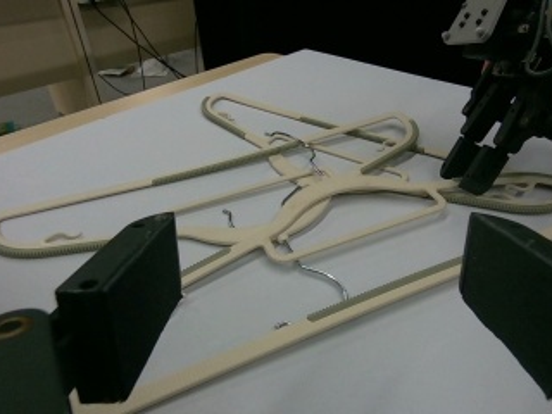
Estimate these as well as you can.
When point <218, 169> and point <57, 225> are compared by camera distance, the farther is point <218, 169>.
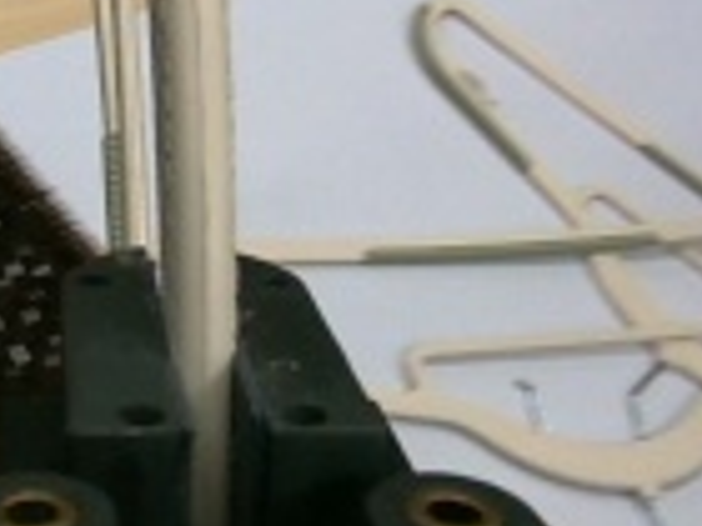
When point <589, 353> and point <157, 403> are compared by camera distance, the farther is point <589, 353>.
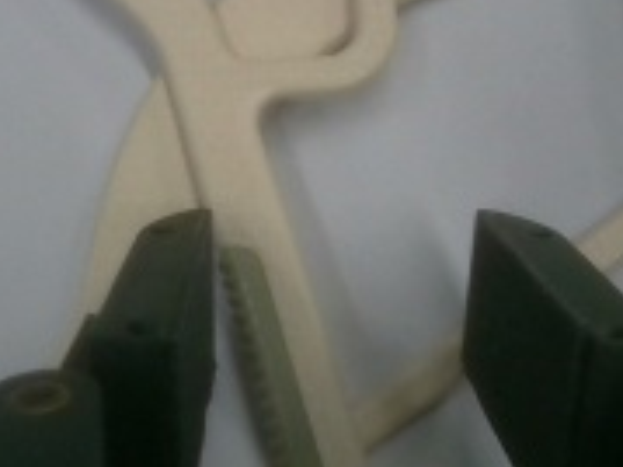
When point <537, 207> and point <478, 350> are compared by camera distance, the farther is point <537, 207>.
